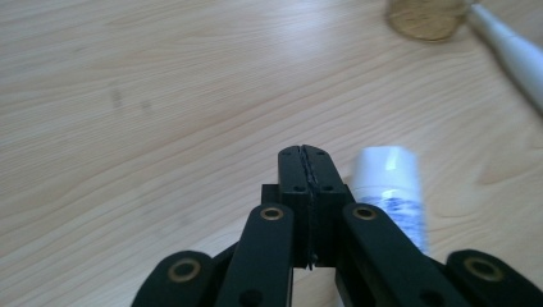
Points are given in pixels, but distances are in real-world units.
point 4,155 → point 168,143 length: 115 mm
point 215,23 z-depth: 270 mm
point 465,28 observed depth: 270 mm
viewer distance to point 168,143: 202 mm
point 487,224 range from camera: 174 mm
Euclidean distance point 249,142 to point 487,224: 164 mm
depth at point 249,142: 203 mm
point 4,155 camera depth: 196 mm
